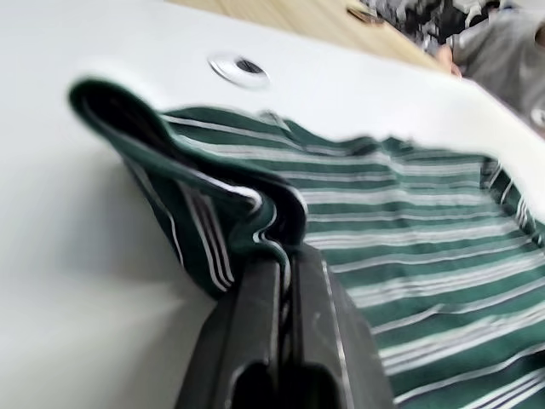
estimated depth of the surface at <500, 177> - 261 mm.
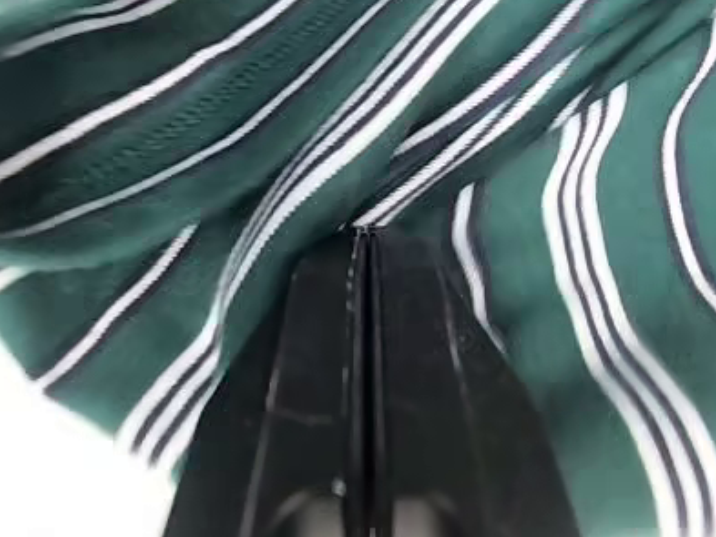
estimated depth of the surface at <230, 208> - 92 mm.
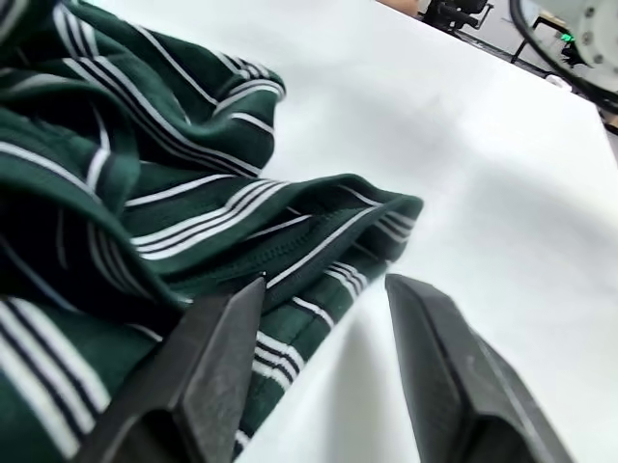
estimated depth of the surface at <565, 282> - 156 mm.
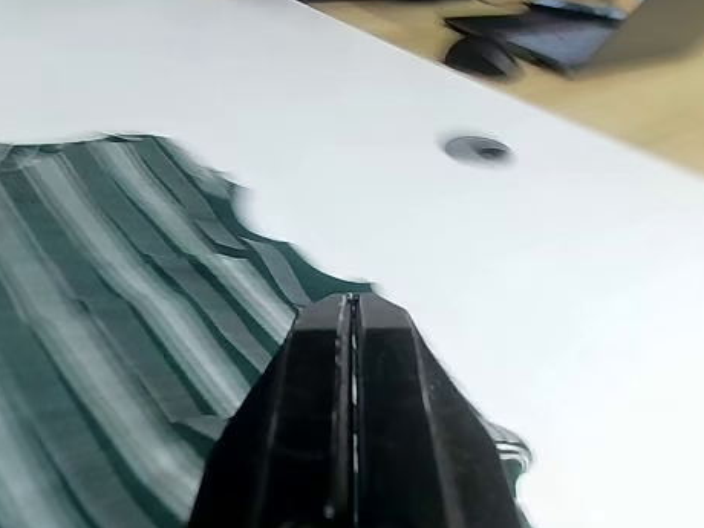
estimated depth of the surface at <681, 473> - 174 mm.
